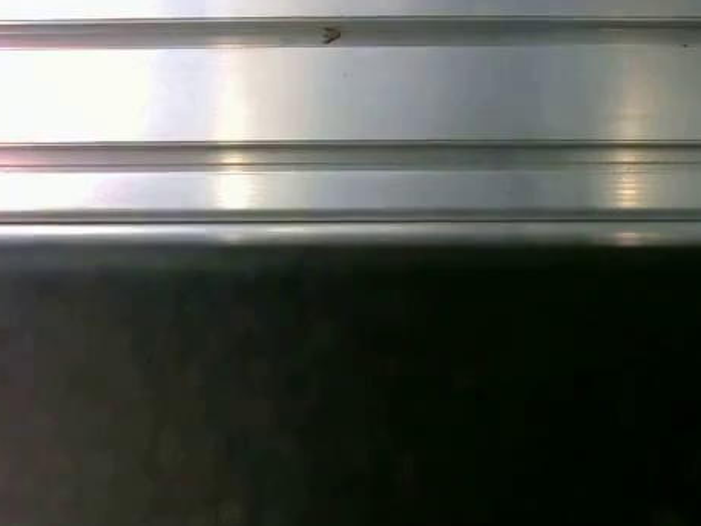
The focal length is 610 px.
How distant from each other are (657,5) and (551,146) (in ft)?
0.189

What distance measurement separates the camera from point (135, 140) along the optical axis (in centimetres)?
20.8

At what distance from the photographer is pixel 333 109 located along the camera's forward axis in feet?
0.663

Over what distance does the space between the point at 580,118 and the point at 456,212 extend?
0.052m

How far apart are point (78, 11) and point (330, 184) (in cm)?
10.1

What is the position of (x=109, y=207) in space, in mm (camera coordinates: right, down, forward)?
(-80, -19, 209)

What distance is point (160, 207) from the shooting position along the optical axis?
0.208m

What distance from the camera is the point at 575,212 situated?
19.6cm

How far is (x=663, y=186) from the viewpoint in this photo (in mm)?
195

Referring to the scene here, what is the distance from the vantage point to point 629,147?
0.196 meters

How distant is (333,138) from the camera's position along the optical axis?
0.203 metres

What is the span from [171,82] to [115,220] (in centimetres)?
5.0

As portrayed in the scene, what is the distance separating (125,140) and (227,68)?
4.2cm

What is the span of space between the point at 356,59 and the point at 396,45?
0.046 feet

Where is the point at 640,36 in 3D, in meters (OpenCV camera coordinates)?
(0.096, -0.075, 0.191)

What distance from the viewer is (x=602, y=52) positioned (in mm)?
193

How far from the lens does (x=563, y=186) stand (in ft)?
0.647

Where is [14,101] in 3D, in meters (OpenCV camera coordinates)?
(-0.113, -0.054, 0.210)
